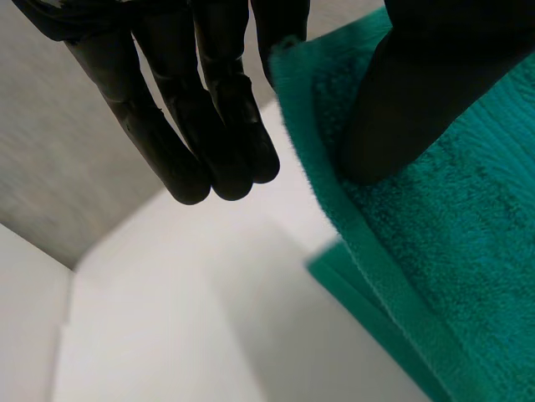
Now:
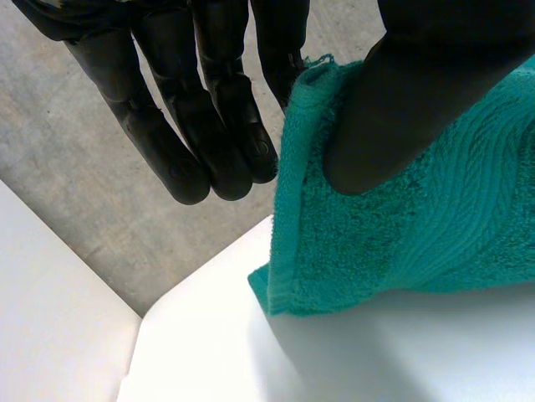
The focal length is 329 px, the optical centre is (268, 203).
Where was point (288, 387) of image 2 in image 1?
[209, 315]
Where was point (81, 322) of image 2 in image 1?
[11, 282]
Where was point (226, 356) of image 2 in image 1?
[158, 297]
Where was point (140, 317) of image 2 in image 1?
[70, 269]
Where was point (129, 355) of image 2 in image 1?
[66, 306]
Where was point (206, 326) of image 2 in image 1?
[138, 273]
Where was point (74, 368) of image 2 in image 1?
[12, 323]
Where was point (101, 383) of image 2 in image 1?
[42, 333]
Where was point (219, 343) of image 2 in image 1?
[151, 287]
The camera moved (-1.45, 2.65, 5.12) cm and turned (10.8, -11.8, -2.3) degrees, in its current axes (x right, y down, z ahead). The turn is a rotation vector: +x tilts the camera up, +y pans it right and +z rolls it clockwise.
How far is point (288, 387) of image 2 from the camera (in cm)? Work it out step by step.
Same point in image 1: (209, 315)
Lens distortion: small
Without the rotation = (209, 315) rotated by (-10.8, 11.8, 2.3) degrees = (269, 386)
Disparity in x = 269 - 288 = -19 px
Pixels from centre = 269 - 268 = 1 px
Depth = (focal length * move right - pixels from centre * move ahead) / disparity = (329 * (-1.45) - 1 * 5.12) / (-19) = (-477.05 - 5.12) / (-19) = -482.17 / (-19) = 25.4 cm
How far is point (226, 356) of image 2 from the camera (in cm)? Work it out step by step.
Same point in image 1: (158, 297)
Lens distortion: small
Without the rotation = (158, 297) rotated by (-10.8, 11.8, 2.3) degrees = (219, 359)
Disparity in x = 219 - 226 = -7 px, too small to triangulate
Depth by eye ≈ 34.1 cm
